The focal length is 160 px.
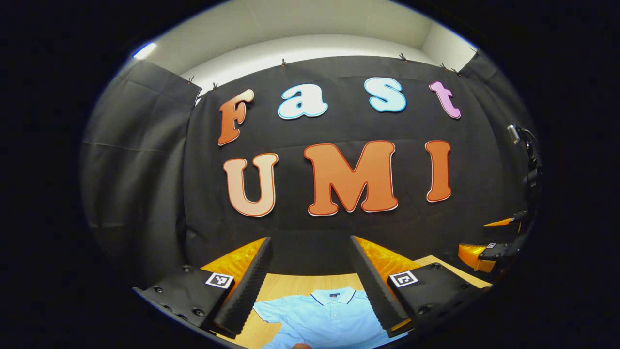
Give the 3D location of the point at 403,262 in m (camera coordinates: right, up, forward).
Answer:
(0.069, -0.072, 0.082)

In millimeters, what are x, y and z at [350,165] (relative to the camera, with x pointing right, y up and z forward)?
(167, 53, 611)

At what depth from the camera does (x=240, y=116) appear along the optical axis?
82.0cm

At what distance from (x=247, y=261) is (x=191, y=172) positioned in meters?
0.985

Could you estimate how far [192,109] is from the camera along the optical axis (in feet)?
3.104

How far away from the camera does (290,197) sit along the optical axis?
2.171 ft

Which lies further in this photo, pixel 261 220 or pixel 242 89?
pixel 242 89

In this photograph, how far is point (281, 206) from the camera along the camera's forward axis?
0.665m

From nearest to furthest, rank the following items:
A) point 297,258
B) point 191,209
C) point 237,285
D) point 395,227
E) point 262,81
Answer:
point 237,285 → point 395,227 → point 297,258 → point 191,209 → point 262,81

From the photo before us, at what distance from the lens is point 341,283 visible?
53.3 cm

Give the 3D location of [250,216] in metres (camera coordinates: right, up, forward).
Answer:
(-0.288, -0.216, 0.686)

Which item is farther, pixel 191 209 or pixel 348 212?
pixel 191 209

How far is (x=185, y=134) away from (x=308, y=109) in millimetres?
935

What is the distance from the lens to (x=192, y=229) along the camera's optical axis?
72.9cm

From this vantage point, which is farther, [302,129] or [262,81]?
[262,81]

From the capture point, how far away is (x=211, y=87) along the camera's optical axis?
1.081 meters

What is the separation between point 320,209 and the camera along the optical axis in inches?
24.64

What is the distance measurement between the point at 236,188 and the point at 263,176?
174mm

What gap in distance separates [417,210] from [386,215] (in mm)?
143

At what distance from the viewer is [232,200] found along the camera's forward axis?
712 mm

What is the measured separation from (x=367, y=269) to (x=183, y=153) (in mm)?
1198

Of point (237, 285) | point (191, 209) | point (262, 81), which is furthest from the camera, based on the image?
point (262, 81)

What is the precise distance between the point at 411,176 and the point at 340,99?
1.789 feet
